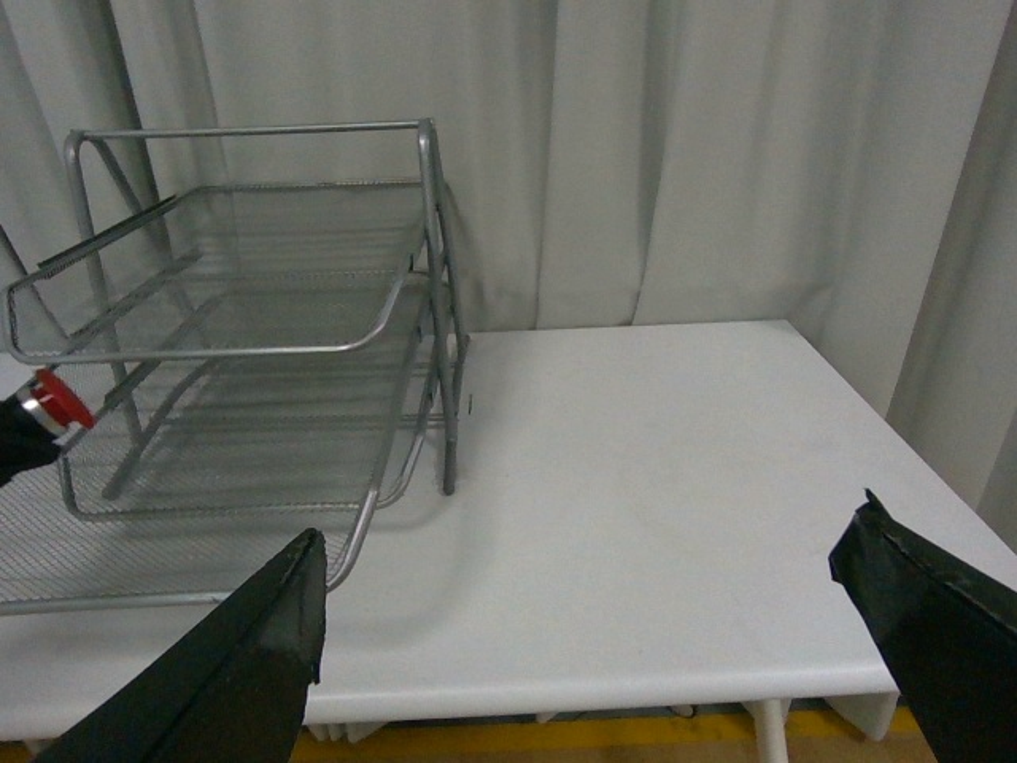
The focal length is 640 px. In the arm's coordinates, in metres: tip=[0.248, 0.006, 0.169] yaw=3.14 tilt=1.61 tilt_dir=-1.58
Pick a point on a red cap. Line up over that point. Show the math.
Red cap: at (62, 399)
Spot straight below the gripper: below the picture
Offset right in the picture ≈ -0.260 m
Offset up in the picture ≈ 0.229 m
Picture right, in the arm's axes = (cos(yaw), sin(yaw)) = (cos(3.14), sin(3.14)) = (-1.000, 0.002)
Picture up, in the arm's axes = (-sin(yaw), cos(yaw)) = (-0.002, -1.000)
Move = offset right × picture right + offset up × picture up = -0.260 × (-1.000, 0.002) + 0.229 × (-0.002, -1.000) = (0.260, -0.230) m
New position = tip + move = (0.248, 0.006) + (0.260, -0.230) = (0.508, -0.224) m
Distance to move = √(0.260² + (-0.230)²) = 0.347 m
Lined up already (within 0.02 m)? 0.347 ≥ 0.02, so no
